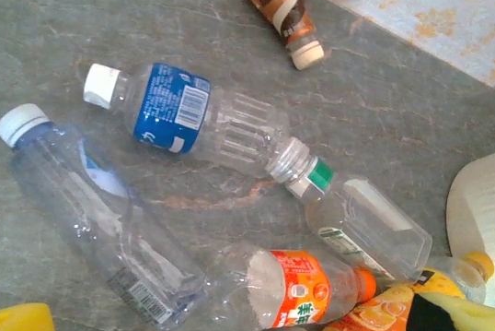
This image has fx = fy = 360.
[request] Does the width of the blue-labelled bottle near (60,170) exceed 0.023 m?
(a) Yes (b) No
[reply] a
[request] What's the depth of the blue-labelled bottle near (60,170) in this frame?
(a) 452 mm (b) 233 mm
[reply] b
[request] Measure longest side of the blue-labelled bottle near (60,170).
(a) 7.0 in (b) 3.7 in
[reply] a
